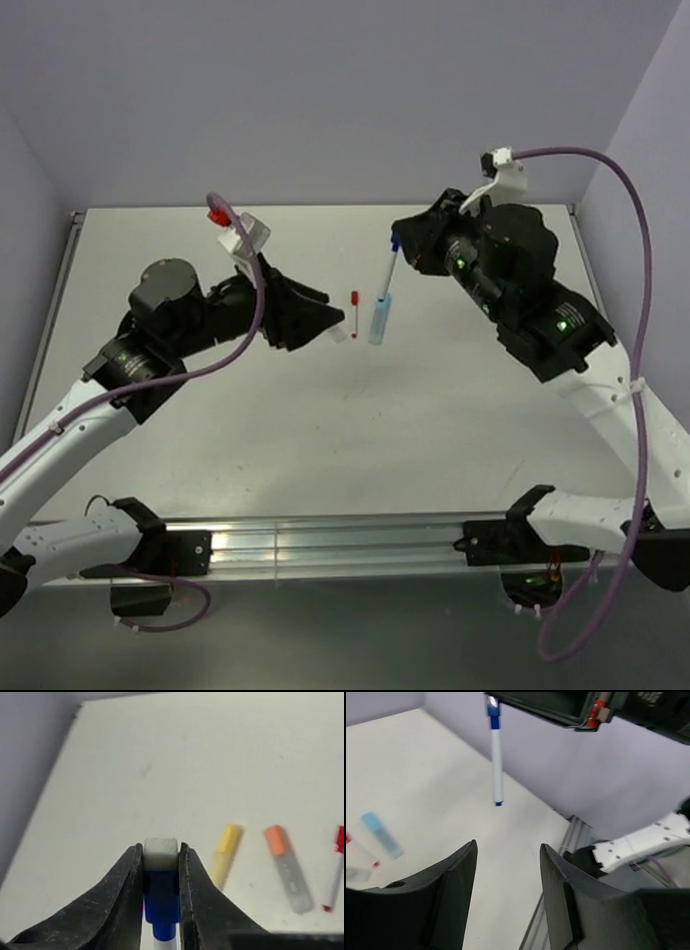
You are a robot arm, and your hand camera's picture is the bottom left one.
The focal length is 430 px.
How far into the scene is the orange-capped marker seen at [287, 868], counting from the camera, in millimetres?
Estimated at 534 millimetres.

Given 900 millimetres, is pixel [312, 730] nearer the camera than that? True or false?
True

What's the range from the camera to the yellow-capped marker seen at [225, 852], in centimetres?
I'd say 58.7 centimetres.

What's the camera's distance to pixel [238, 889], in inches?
I'd say 22.4 inches.

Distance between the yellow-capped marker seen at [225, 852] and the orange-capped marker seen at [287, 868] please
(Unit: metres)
The distance is about 0.090 metres.

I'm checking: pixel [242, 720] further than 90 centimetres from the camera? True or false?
False

